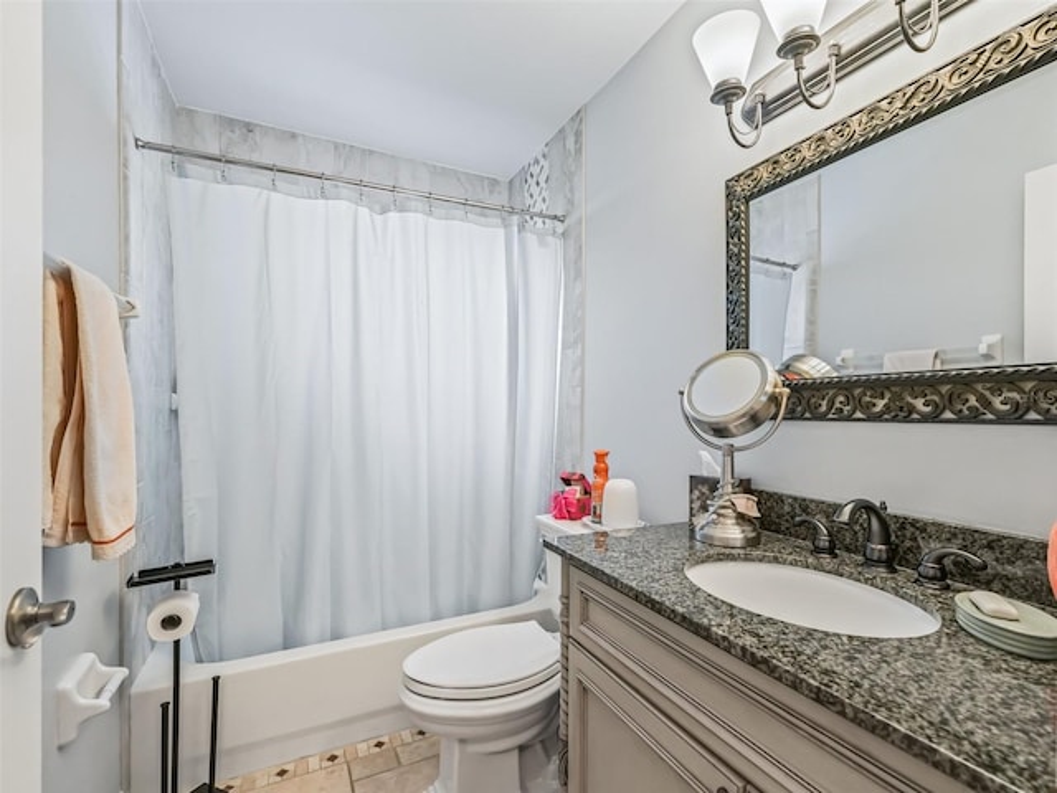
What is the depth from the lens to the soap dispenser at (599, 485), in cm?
170.8
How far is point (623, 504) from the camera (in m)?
1.56
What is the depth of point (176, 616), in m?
1.31
